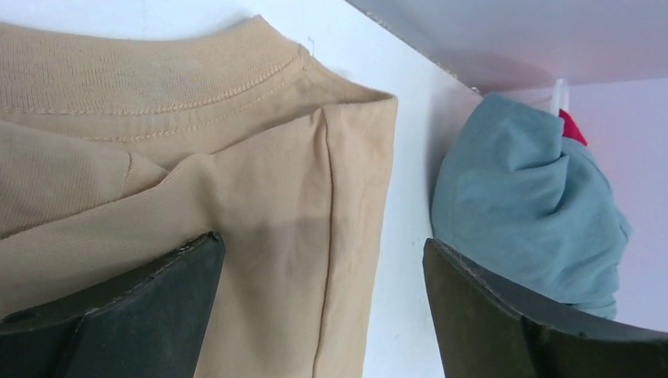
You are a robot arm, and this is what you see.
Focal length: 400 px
Operator: What is the distance between the spot at (598, 156) and the spot at (181, 362), measured point to point? Report lengths in centimeters. Digits only.
Robot: 66.9
Operator: please estimate depth for the spot at (598, 156)
Report lengths in centimeters. Digits only.
Robot: 60.0
Operator: Say whether the spot at (148, 331) is located less than 4 centimeters from the camera that shot this. (yes/no)
Robot: no
Operator: Please compute the straight-line distance between the spot at (430, 219) and the spot at (481, 198). Report lengths in centimeters. Digits only.
Robot: 5.1
Operator: Range to the spot at (429, 49)? Report lengths in centimeters. Digits only.
Robot: 36.6
Operator: I need to know: is the spot at (181, 362) over 20 centimeters from the camera? (yes/no)
Robot: no
Operator: What's the distance to the spot at (413, 217) from the camera position? Report lengths in centimeters. Digits only.
Robot: 33.1
Operator: How far away from the viewer does the spot at (430, 219) sit? Report lengths in centimeters. Digits only.
Robot: 37.4
